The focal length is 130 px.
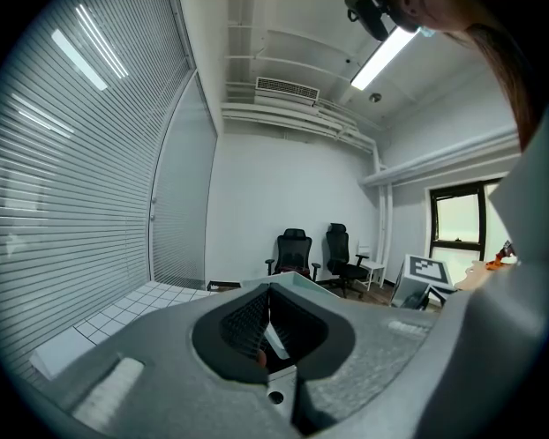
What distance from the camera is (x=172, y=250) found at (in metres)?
0.871

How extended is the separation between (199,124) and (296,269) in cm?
203.0

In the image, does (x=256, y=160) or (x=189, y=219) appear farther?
(x=256, y=160)

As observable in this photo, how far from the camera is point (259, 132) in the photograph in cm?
213.7

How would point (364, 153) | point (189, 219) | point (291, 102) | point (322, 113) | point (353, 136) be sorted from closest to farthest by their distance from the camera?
point (189, 219)
point (291, 102)
point (322, 113)
point (353, 136)
point (364, 153)

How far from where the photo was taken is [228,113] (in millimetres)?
1672

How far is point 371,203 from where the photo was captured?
2.468 metres

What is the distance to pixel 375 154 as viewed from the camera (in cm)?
204.1

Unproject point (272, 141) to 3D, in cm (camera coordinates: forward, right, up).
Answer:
(216.5, -3.5, 138.6)

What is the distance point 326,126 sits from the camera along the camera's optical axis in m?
1.942

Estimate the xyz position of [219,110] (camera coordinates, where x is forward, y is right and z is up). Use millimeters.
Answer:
(1543, -801, 1600)

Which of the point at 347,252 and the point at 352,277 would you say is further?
the point at 347,252

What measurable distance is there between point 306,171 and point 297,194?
46.8 cm

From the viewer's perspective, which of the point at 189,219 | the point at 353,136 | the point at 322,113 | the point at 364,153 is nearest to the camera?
the point at 189,219

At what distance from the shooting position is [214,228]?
1925 mm

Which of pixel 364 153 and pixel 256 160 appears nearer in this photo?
pixel 256 160

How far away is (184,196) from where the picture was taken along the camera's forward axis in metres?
1.045

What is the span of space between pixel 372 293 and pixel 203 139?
3.340 m

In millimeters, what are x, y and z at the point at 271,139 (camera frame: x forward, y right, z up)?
(2165, -50, 1423)

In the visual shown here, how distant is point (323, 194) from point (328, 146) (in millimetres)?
1019

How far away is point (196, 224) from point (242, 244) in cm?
81.5

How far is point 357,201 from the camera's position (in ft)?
7.874

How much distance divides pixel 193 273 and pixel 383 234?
121.59 inches
